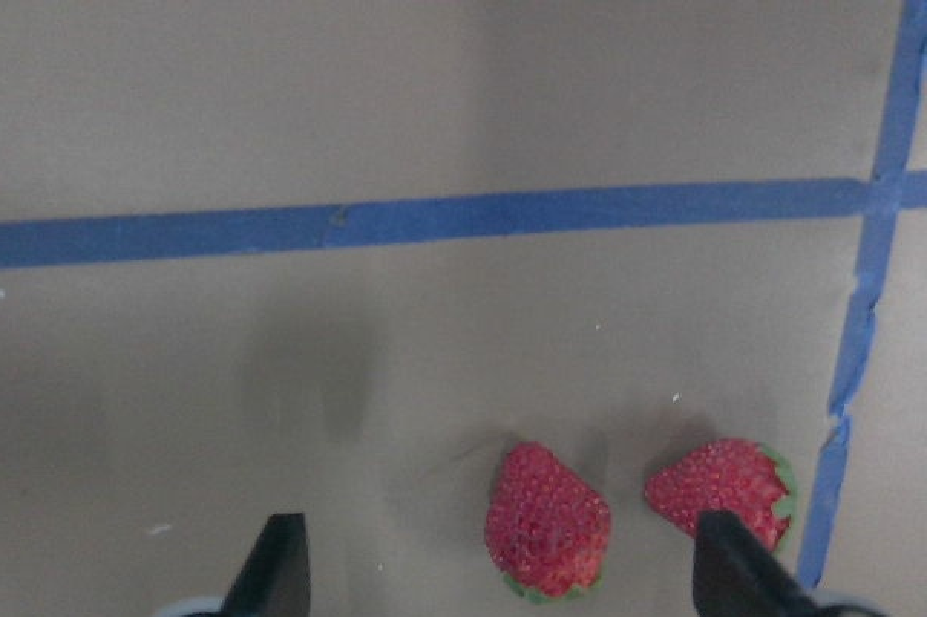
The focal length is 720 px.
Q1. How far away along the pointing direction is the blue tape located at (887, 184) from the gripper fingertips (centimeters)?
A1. about 4.2 cm

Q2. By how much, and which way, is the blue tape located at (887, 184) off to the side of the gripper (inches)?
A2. right 3.9 in

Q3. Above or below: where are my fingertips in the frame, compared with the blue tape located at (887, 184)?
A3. below

